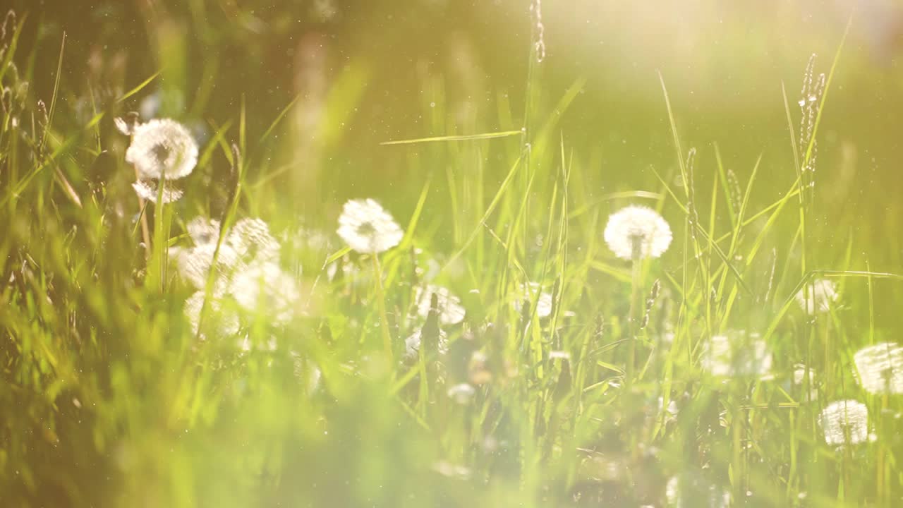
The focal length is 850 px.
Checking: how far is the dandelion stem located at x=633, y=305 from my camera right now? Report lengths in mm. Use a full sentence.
The dandelion stem located at x=633, y=305 has a depth from the camera of 507 mm.
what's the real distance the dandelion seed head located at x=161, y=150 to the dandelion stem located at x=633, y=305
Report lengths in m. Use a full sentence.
The estimated distance from the dandelion stem located at x=633, y=305 to the dandelion seed head located at x=161, y=150 is 0.299 m.
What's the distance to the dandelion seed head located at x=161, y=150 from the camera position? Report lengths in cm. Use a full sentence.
The dandelion seed head located at x=161, y=150 has a depth from the camera of 51.1 cm.
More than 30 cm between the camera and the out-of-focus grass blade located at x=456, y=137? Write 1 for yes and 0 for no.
1
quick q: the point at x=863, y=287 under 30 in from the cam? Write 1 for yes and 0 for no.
1
